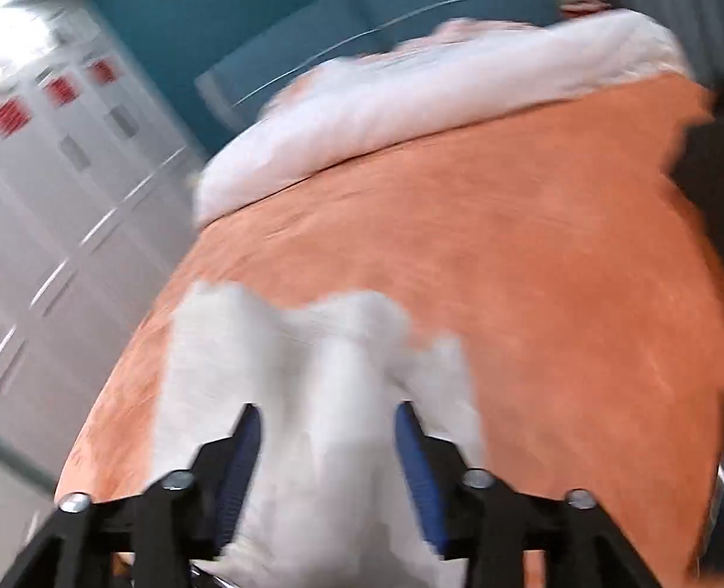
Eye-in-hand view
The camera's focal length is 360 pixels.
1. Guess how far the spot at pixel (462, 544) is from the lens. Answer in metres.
0.06
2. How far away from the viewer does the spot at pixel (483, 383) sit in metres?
0.34
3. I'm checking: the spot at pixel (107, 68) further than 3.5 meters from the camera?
no
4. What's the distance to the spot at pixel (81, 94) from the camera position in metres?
1.30
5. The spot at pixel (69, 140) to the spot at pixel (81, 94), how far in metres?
0.34
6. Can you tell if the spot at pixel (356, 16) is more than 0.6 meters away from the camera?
yes
